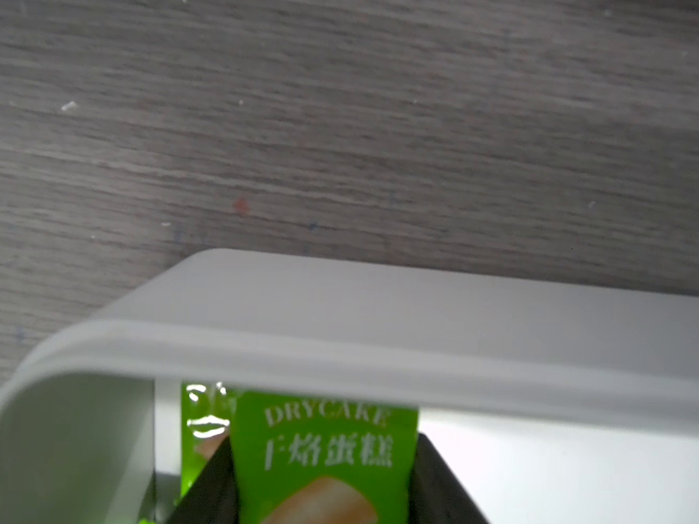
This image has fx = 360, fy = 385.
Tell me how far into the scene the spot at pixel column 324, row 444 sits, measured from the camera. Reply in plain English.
Approximately 6.6 cm.

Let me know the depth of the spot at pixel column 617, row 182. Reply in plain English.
Close to 10.5 cm.

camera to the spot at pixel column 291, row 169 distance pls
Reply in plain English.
It's 9.6 cm away.

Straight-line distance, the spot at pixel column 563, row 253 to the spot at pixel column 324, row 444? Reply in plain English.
Roughly 8.4 cm in a straight line.

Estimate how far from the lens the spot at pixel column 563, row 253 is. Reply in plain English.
Roughly 10.8 cm from the viewpoint.

